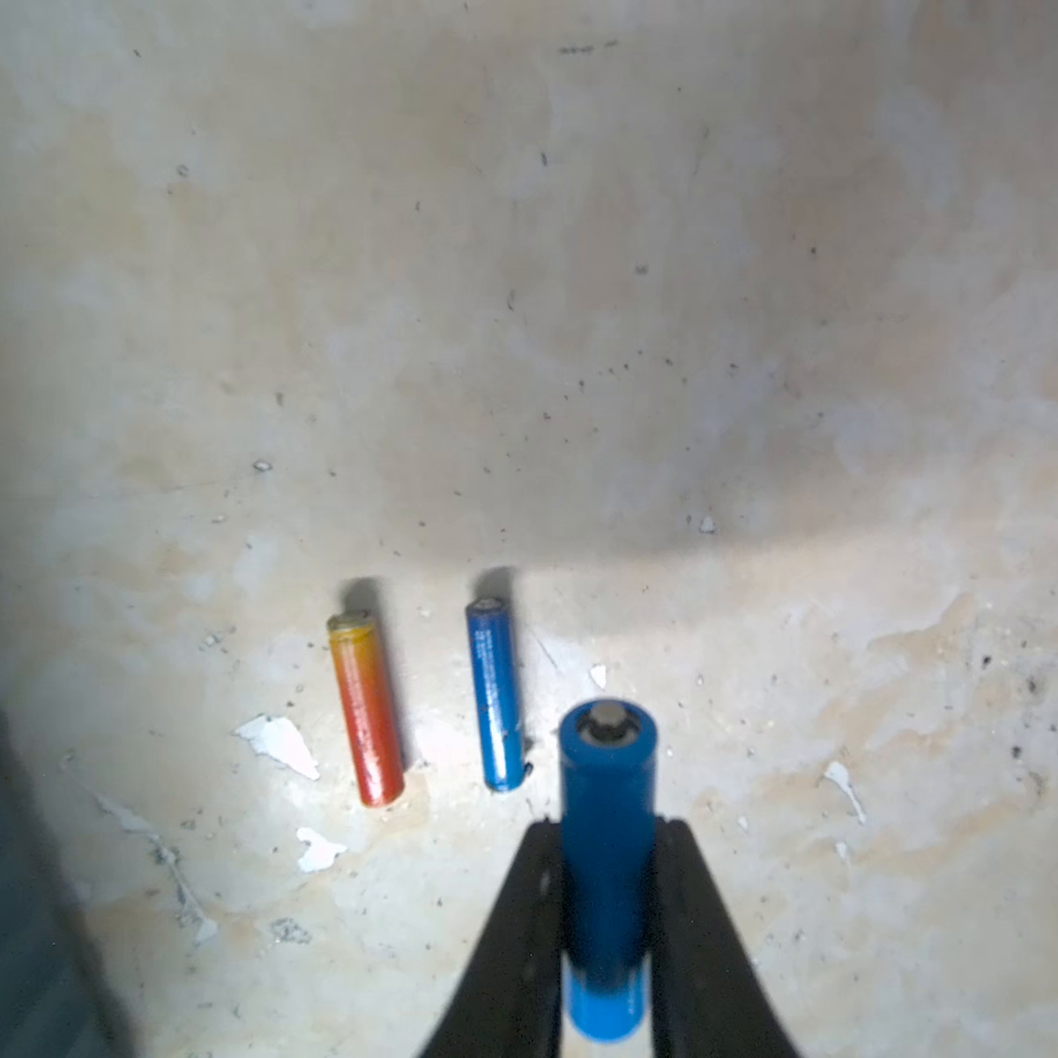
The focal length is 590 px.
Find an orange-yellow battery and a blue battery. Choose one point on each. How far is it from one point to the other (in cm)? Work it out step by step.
Orange-yellow battery: pixel (355, 641), depth ~ 12.9 cm
Blue battery: pixel (485, 614), depth ~ 13.1 cm
Offset in the image plane ~ 2.8 cm
Depth offset = 13.1 - 12.9 = 0.2 cm
Straight-line distance = sqrt(offset in the image plane**2 + depth offset**2) = sqrt(2.8**2 + 0.2**2) = 2.8 cm
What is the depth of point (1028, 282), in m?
0.137
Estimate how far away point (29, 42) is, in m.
0.111
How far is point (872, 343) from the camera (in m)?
0.136
